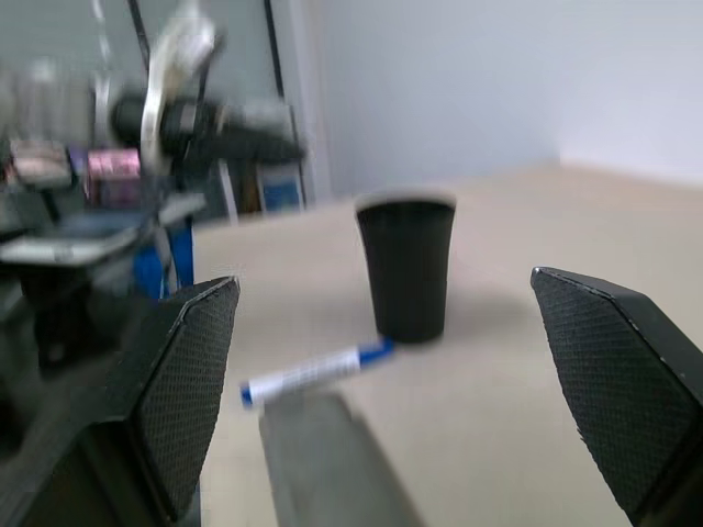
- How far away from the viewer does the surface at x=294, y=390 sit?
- 335mm, roughly.
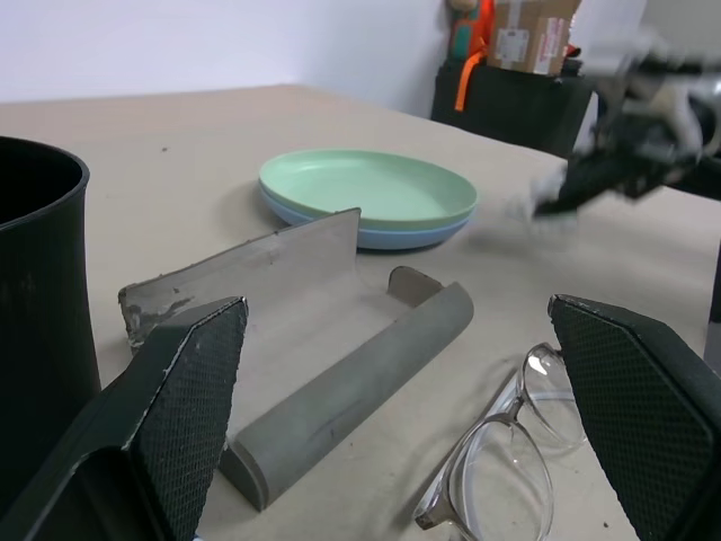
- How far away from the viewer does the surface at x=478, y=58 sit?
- 1280mm, roughly.
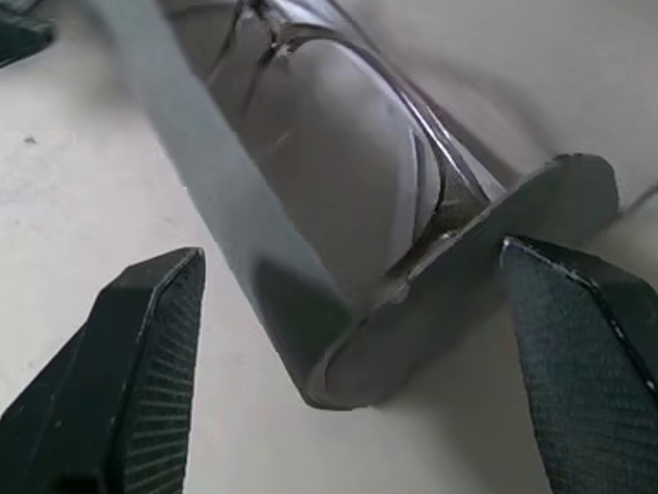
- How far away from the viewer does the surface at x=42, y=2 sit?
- 221mm, roughly.
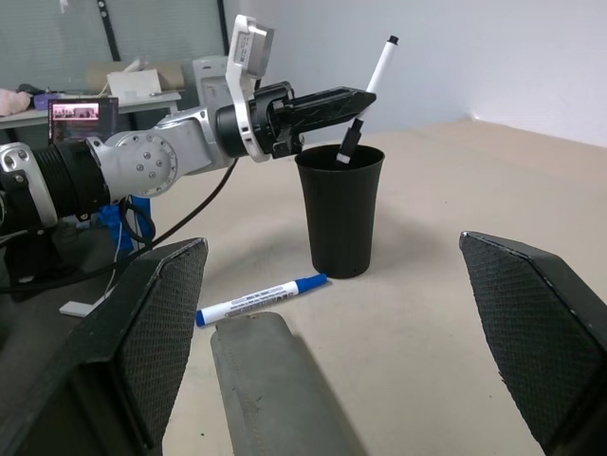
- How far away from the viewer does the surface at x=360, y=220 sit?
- 348mm, roughly.
